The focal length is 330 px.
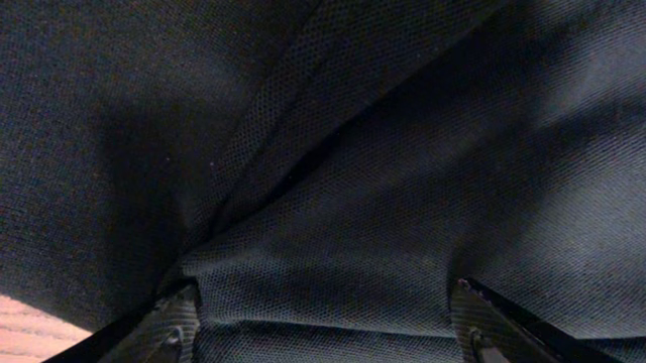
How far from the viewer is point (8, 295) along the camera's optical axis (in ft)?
0.292

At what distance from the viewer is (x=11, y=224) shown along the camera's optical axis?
0.085 m

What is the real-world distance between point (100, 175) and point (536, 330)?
0.356 feet

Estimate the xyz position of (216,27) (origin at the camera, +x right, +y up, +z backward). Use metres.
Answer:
(-0.027, 0.039, -0.081)

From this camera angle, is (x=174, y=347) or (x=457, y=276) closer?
(x=174, y=347)

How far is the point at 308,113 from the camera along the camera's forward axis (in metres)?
0.089

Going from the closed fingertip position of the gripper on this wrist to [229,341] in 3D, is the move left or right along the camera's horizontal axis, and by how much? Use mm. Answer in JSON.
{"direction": "left", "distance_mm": 29}

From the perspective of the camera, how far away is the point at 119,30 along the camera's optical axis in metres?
0.078

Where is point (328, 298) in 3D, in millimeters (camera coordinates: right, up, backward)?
(1, -36, -102)

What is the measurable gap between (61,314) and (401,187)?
105mm

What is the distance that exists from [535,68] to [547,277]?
0.066m

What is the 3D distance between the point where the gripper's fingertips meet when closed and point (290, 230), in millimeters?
22

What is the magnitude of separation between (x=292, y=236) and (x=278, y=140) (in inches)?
1.12

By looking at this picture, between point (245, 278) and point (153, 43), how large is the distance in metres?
0.068

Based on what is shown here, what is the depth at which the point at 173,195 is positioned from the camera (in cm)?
9.2

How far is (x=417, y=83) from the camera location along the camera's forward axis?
0.321 ft

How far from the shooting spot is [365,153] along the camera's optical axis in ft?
0.304

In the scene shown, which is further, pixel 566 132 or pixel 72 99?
pixel 566 132

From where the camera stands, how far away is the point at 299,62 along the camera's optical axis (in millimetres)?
86

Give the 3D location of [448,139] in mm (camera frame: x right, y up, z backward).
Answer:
(36, 13, -97)

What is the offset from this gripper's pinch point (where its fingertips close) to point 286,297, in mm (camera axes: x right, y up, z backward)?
(-11, -1, -4)

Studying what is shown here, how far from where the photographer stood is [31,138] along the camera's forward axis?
8.2 cm

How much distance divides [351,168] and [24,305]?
100 millimetres
